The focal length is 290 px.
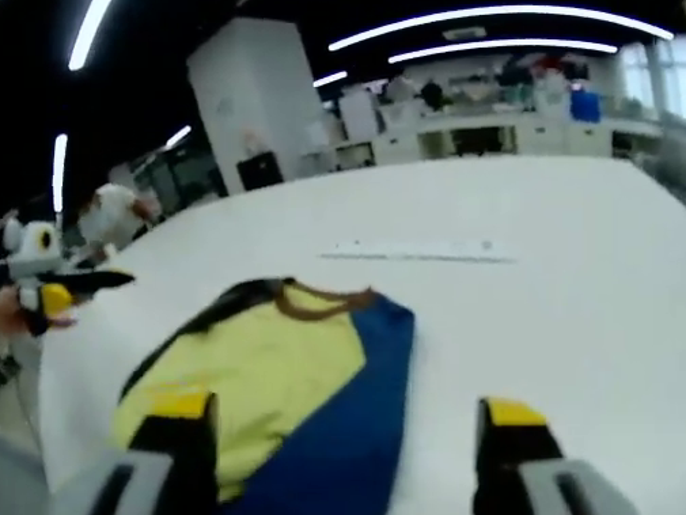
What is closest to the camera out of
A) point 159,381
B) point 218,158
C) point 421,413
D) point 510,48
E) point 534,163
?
point 421,413

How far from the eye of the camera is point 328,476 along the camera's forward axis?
0.448ft

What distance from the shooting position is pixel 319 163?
2.869 m

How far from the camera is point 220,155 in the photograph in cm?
294.8

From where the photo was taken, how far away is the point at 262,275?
0.461m

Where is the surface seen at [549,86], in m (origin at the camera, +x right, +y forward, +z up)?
(1.579, 1.462, 1.327)

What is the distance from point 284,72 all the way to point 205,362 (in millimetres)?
3228

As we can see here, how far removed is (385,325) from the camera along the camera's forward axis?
27.2 centimetres

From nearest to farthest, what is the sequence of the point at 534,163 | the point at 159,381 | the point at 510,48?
the point at 159,381
the point at 534,163
the point at 510,48

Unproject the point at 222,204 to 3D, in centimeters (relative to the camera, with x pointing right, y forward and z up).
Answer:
(-58.9, 129.0, 26.1)

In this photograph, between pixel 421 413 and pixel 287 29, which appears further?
pixel 287 29

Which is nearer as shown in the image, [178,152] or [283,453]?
[283,453]

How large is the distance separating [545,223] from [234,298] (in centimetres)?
47.9

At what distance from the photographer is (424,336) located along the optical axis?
253mm

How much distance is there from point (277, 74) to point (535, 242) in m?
3.107

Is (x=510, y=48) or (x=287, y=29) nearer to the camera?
(x=287, y=29)

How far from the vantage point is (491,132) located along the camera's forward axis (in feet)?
8.614

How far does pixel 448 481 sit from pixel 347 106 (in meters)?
2.562

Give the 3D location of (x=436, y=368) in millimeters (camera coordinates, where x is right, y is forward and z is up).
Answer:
(78, 216, -92)

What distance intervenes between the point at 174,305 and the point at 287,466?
1.371 feet

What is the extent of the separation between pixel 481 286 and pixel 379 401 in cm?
18.0

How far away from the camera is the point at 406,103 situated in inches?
81.50

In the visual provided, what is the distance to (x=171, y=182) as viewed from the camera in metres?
4.640
